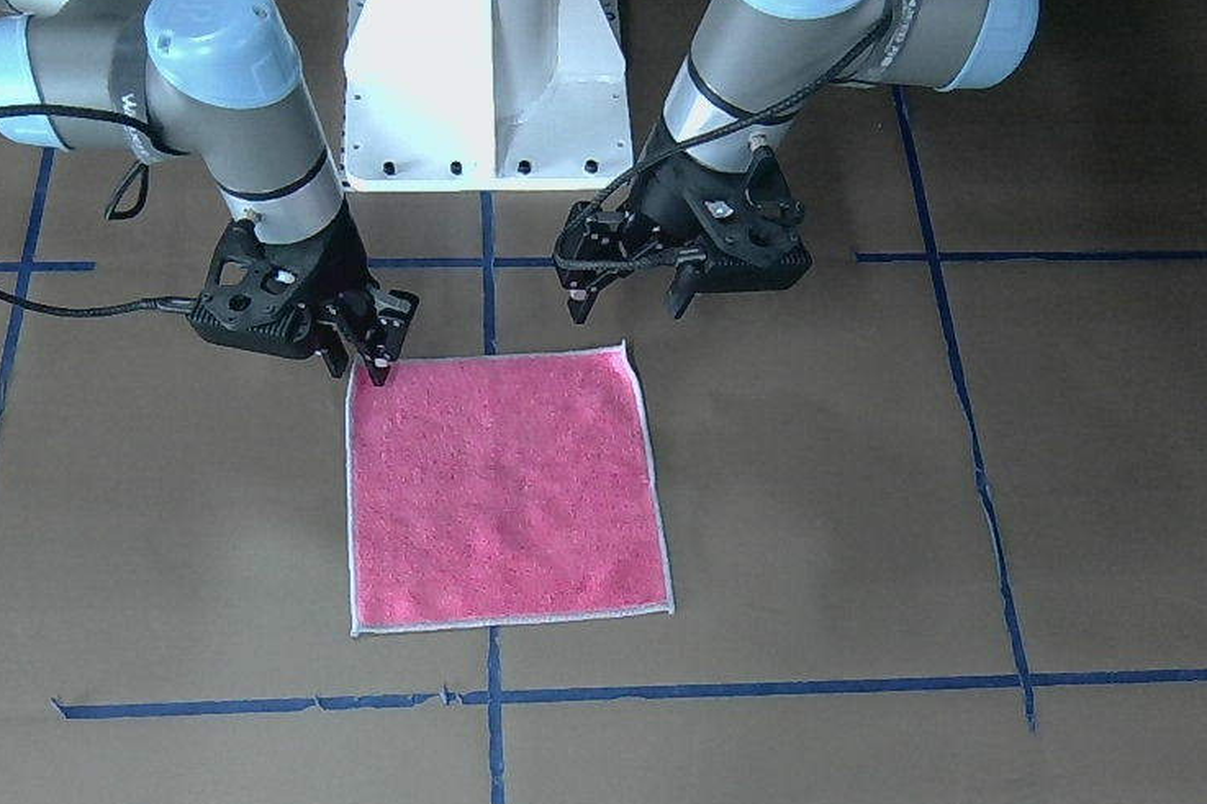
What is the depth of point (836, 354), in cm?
97.4
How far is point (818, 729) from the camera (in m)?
0.838
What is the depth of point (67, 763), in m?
0.806
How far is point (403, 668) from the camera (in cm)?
84.0
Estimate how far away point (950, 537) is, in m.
0.905
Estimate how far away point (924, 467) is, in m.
0.930
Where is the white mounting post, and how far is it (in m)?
(456, 76), 1.004 m
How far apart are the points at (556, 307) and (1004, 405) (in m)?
0.393
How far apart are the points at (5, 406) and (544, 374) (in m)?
0.439
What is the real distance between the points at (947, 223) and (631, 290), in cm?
30.4
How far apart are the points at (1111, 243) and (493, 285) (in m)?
0.568
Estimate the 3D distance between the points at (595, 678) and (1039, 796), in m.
0.332
